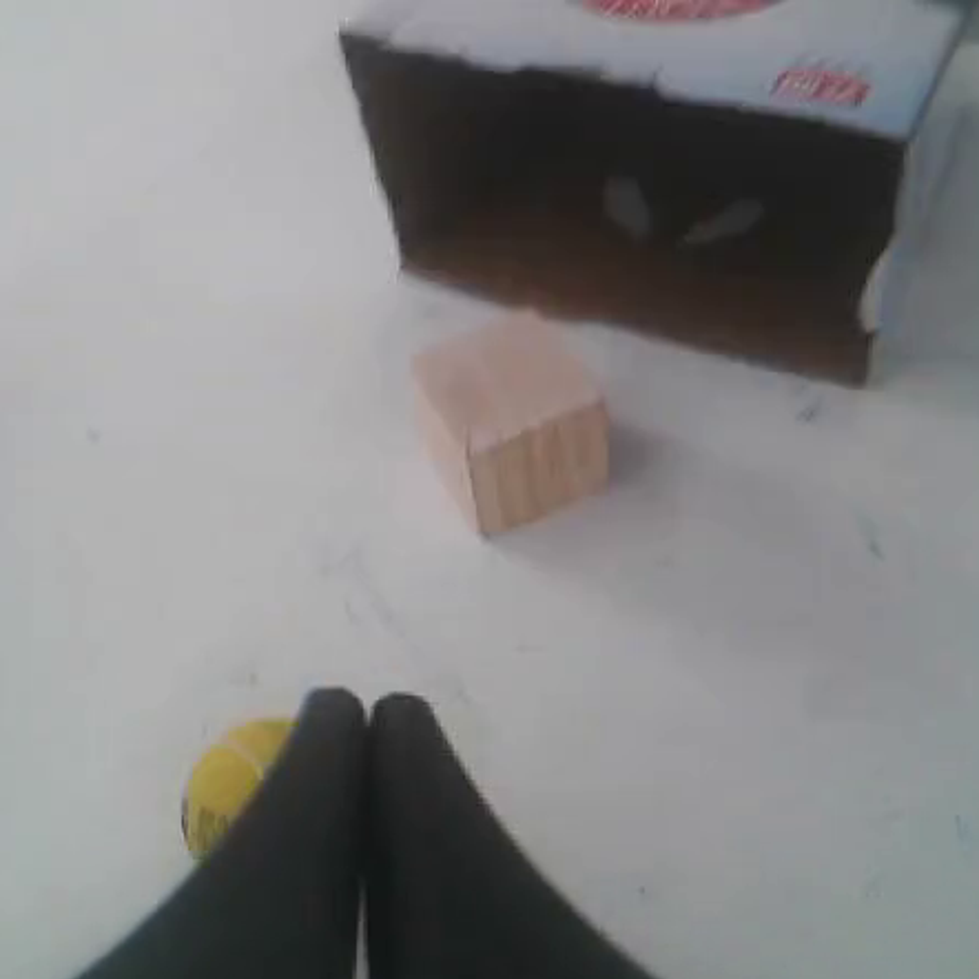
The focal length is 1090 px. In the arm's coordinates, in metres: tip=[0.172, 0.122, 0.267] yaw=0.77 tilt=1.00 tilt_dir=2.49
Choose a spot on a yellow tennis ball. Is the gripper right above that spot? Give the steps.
Yellow tennis ball: pixel (229, 774)
Where the gripper would land: below the image
Error right in the image ≈ -0.089 m
Error up in the image ≈ 0.088 m
Image right, in the arm's axes = (cos(yaw), sin(yaw)) = (cos(0.77), sin(0.77)) = (0.718, 0.696)
Image up, in the arm's axes = (-sin(yaw), cos(yaw)) = (-0.696, 0.718)
Move = error right × image right + error up × image up = -0.089 × (0.718, 0.696) + 0.088 × (-0.696, 0.718) = (-0.125, 0.001) m
Target = tip + move = (0.172, 0.122) + (-0.125, 0.001) = (0.047, 0.123) m
Length of the move = √((-0.125)² + 0.001²) = 0.125 m
Lined up (within 0.02 m)? 0.125 ≥ 0.02, so no
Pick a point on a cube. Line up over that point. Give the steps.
Cube: pixel (510, 404)
Where the gripper would land: below the image
Error right in the image ≈ 0.013 m
Error up in the image ≈ 0.228 m
Image right, in the arm's axes = (cos(yaw), sin(yaw)) = (cos(0.77), sin(0.77)) = (0.718, 0.696)
Image up, in the arm's axes = (-sin(yaw), cos(yaw)) = (-0.696, 0.718)
Move = error right × image right + error up × image up = 0.013 × (0.718, 0.696) + 0.228 × (-0.696, 0.718) = (-0.149, 0.173) m
Target = tip + move = (0.172, 0.122) + (-0.149, 0.173) = (0.023, 0.295) m
Length of the move = √((-0.149)² + 0.173²) = 0.228 m
Lined up to begin with (within 0.02 m)? 0.228 ≥ 0.02, so no
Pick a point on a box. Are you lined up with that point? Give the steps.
Box: pixel (658, 116)
Where the gripper would land: below the image
Error right in the image ≈ 0.081 m
Error up in the image ≈ 0.318 m
Image right, in the arm's axes = (cos(yaw), sin(yaw)) = (cos(0.77), sin(0.77)) = (0.718, 0.696)
Image up, in the arm's axes = (-sin(yaw), cos(yaw)) = (-0.696, 0.718)
Move = error right × image right + error up × image up = 0.081 × (0.718, 0.696) + 0.318 × (-0.696, 0.718) = (-0.163, 0.285) m
Target = tip + move = (0.172, 0.122) + (-0.163, 0.285) = (0.009, 0.407) m
Length of the move = √((-0.163)² + 0.285²) = 0.328 m
Lined up (within 0.02 m)? 0.328 ≥ 0.02, so no
